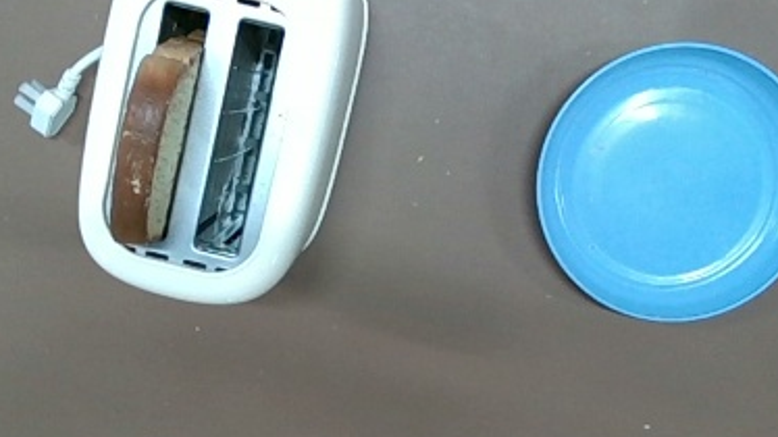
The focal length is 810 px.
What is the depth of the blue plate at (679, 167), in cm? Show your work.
Physical size: about 19.7 cm
Opposite edges: (679, 44), (679, 321)
Size in the image = 321 - 44 = 277 px
Distance from the camera = focal length * physical size / size in the image = 810 * 19.7 / 277 = 57.6 cm
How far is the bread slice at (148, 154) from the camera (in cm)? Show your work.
Physical size: about 10.7 cm
Opposite edges: (131, 242), (173, 38)
Size in the image = sqrt((173 - 131)^2 + (242 - 38)^2) = 208 px
Distance from the camera = focal length * physical size / size in the image = 810 * 10.7 / 208 = 41.7 cm
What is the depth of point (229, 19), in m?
0.431
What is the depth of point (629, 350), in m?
0.607
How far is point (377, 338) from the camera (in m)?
0.616
